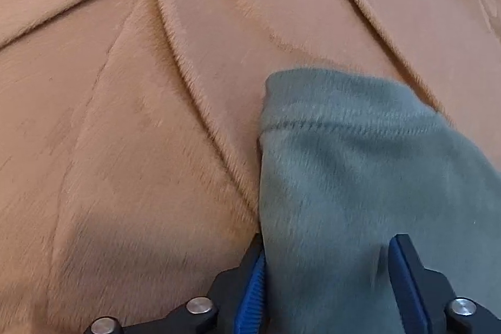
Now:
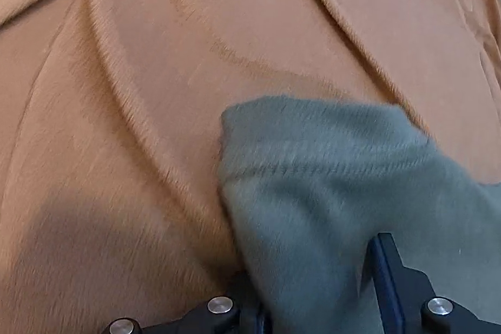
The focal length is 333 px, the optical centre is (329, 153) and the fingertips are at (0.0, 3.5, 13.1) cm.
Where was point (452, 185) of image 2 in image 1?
[461, 157]
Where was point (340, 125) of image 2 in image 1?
[360, 94]
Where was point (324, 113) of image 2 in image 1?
[348, 84]
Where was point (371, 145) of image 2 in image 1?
[386, 111]
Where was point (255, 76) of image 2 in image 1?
[298, 60]
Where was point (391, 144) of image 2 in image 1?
[403, 112]
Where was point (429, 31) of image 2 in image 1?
[454, 33]
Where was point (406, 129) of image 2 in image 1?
[417, 103]
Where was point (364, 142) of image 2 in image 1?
[380, 109]
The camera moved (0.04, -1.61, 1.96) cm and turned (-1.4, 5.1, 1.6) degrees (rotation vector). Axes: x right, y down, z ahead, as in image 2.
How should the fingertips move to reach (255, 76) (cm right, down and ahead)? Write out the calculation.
Same point in image 1: (298, 60)
Lens distortion: small
Without the rotation = (298, 60) rotated by (1.4, -5.1, -1.6) degrees = (265, 51)
Disparity in y = 51 - 76 = -25 px
Pixels from centre = 51 - 153 = -102 px
Depth = (focal length × move down - pixels from centre × move ahead) / disparity = (333 × (-1.61) - (-102) × 1.96) / (-25) = (-536.13 - (-199.92)) / (-25) = -336.21 / (-25) = 13.4 cm
Right of the camera ≈ -3.1 cm
Down from the camera ≈ -3.2 cm
From the fingertips = (right, down, depth) - fingertips = (-3.1, -3.2, 13.4) - (0.0, 3.5, 13.1) = (-3.1, -6.7, 0.3) cm
Is that point where the fingertips would close? no
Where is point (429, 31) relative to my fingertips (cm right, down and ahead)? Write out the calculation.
Same point in image 1: (454, 33)
Lens distortion: too large to triangulate
Depth by eye ≈ 27.4 cm
Right of the camera ≈ 9.0 cm
Down from the camera ≈ -11.0 cm
From the fingertips = (right, down, depth) - fingertips = (9.0, -11.0, 27.4) - (0.0, 3.5, 13.1) = (9.0, -14.5, 14.3) cm
Is that point where the fingertips would close? no
